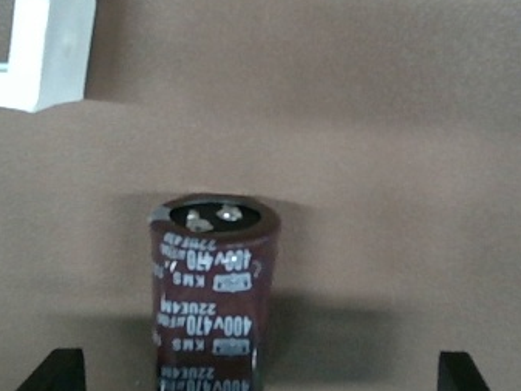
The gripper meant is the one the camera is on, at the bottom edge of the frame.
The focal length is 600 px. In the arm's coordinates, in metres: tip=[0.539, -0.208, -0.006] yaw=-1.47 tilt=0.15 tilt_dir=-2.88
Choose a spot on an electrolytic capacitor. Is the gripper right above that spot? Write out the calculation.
Electrolytic capacitor: at (214, 329)
Where the gripper would land: (261, 384)
Gap right in the image: about -0.008 m
Gap up in the image: about 0.031 m
Image right, in the arm's axes = (cos(yaw), sin(yaw)) = (cos(-1.47), sin(-1.47)) = (0.101, -0.995)
Image up, in the arm's axes = (-sin(yaw), cos(yaw)) = (0.995, 0.101)
Move = gap right * image right + gap up * image up = -0.008 * (0.101, -0.995) + 0.031 * (0.995, 0.101) = (0.030, 0.011) m
New position = tip + move = (0.539, -0.208) + (0.030, 0.011) = (0.569, -0.197) m
Distance to move = sqrt(0.030^2 + 0.011^2) = 0.032 m
Lined up (within 0.02 m)? 0.032 >= 0.02, so no
